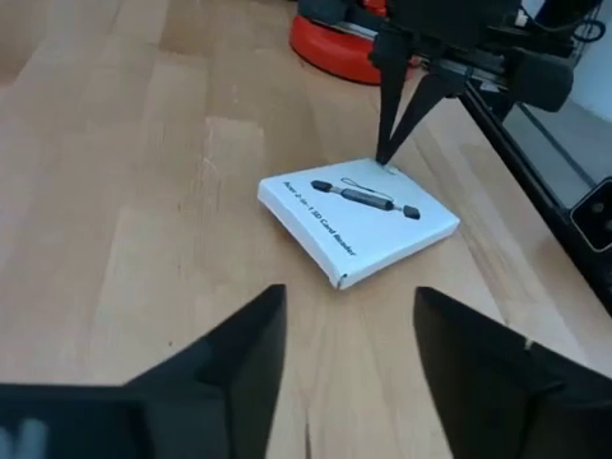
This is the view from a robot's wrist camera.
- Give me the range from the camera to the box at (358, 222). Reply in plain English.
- Somewhere near 270 mm.
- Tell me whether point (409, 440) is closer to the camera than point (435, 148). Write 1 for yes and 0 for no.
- 1
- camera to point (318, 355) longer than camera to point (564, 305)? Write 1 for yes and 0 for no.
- 0
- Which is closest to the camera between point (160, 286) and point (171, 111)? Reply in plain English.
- The closer one is point (160, 286).
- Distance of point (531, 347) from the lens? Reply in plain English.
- It's 71 mm away.
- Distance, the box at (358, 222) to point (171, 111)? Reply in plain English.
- They're about 177 mm apart.
